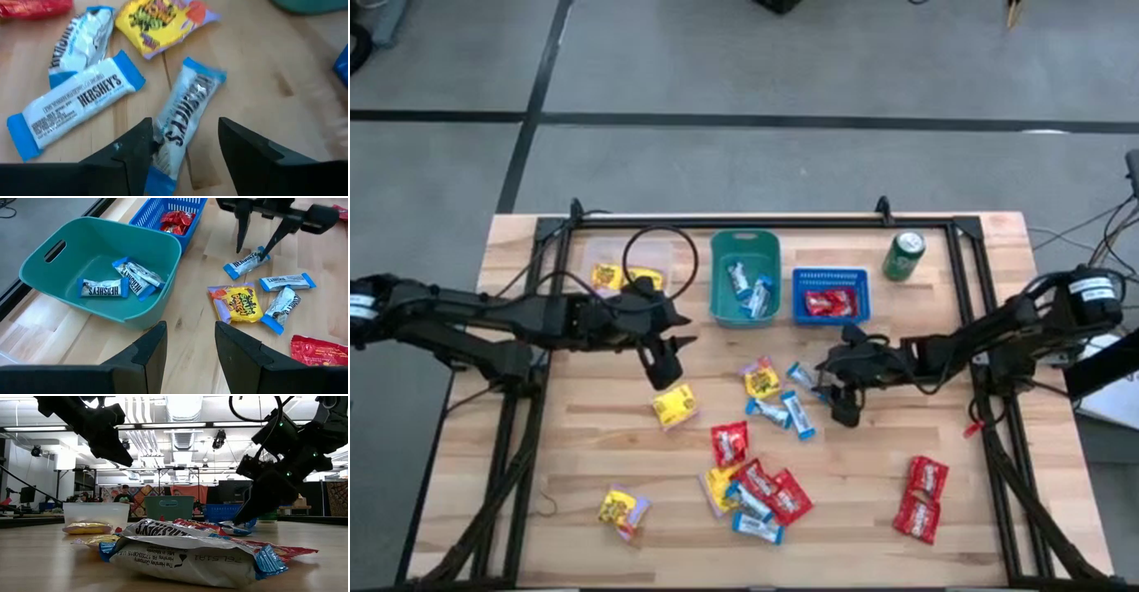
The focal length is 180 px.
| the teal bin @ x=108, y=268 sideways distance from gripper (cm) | left 14 |
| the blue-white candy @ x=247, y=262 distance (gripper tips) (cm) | 25 |
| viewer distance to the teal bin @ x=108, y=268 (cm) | 33 |
